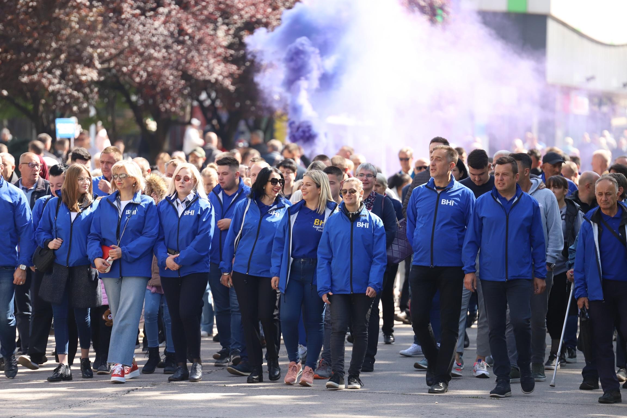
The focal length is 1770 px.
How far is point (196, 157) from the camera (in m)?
26.750
